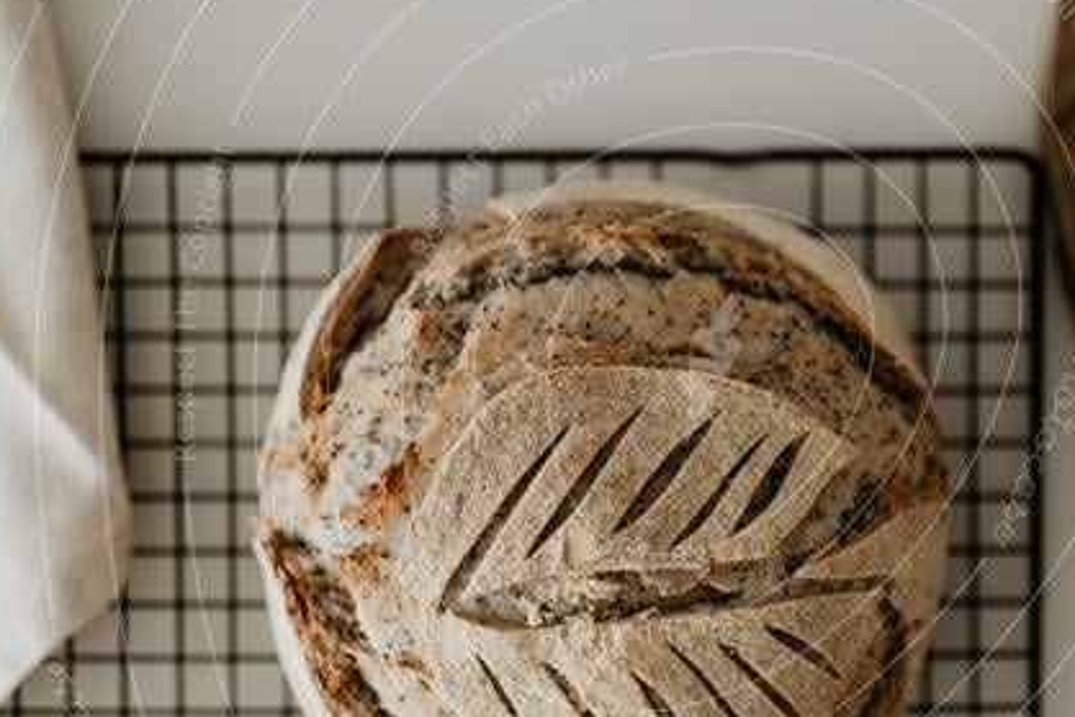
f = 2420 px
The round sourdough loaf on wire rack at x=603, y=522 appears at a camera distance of 0.696m.
